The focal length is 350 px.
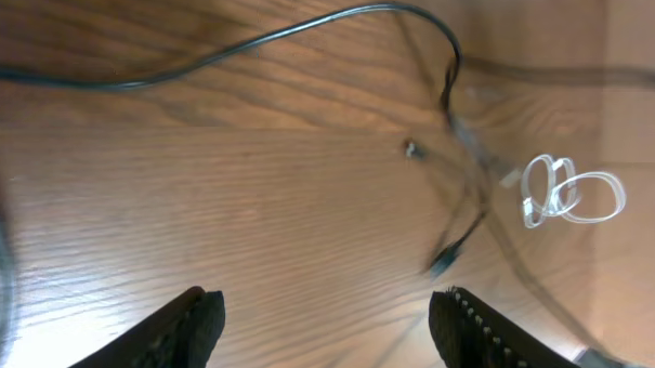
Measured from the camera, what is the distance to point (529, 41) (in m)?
0.473

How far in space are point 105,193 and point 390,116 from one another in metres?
0.217

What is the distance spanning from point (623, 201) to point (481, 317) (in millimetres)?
843

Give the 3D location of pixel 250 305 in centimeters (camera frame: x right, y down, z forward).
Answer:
(-5.0, 7.8, 22.6)

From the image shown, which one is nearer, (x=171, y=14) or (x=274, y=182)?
(x=171, y=14)

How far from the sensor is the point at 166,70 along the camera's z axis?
7.29 inches

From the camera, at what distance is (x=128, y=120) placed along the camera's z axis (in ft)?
0.576

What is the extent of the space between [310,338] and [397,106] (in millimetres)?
202

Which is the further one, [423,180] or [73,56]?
[423,180]

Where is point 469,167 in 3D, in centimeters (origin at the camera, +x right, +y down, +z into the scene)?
(15.8, -1.9, 39.1)

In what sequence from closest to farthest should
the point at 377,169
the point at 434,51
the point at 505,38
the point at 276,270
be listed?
the point at 276,270
the point at 377,169
the point at 434,51
the point at 505,38

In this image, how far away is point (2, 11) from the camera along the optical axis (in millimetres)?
144

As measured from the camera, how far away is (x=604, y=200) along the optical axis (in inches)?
28.55

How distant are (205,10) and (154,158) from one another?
88mm

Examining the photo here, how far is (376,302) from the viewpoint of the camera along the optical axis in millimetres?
305

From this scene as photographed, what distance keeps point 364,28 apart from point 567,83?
481mm

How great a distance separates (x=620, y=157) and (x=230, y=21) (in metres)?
0.815

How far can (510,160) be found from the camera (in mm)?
456

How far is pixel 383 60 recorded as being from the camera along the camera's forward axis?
0.292 m

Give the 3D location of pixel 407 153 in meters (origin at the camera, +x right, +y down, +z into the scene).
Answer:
(0.072, -0.028, 0.319)

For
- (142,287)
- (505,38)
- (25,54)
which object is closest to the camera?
(25,54)

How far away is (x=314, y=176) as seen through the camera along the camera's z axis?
0.253 meters

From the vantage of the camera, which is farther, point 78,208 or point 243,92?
point 243,92
